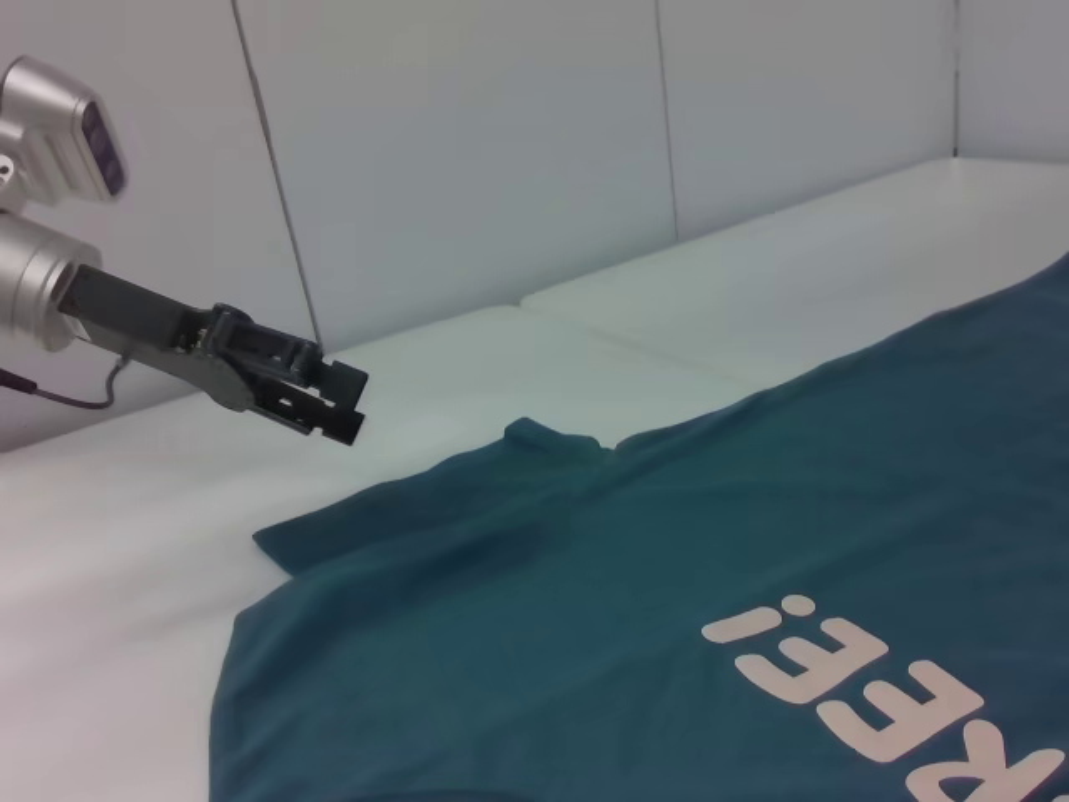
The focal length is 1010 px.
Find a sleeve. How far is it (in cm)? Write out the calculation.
Position in the image: (537, 458)
Edges: (274, 560), (581, 437)
Apparent size = √((581 - 274)² + (560 - 437)²) = 331 px
Real size ≈ 19.2 cm
Depth = focal length · real size / apparent size = 1010 · 19.2 / 331 = 58.6 cm
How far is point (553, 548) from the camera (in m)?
0.505
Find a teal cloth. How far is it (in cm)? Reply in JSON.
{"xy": [480, 635], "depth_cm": 44.7}
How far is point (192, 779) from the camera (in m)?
0.400
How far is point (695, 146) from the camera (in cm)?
101.7
